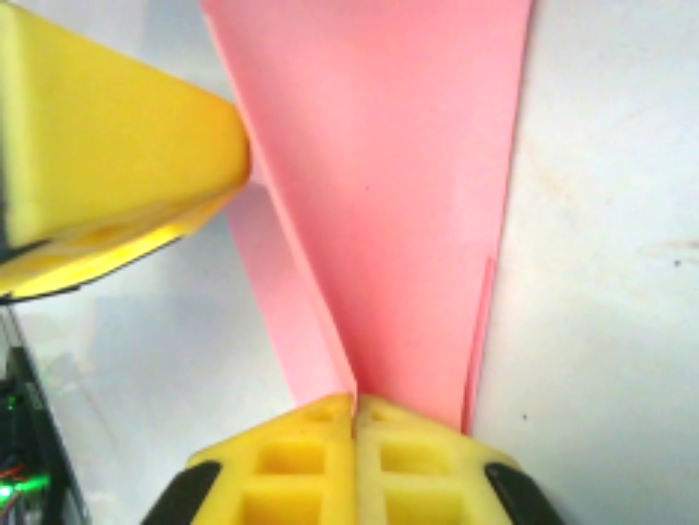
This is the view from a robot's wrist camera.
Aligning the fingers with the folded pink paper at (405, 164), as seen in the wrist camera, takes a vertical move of 4.9 cm up.
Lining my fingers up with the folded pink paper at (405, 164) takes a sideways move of 1.1 cm right.
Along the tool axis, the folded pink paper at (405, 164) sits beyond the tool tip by 2.7 cm.
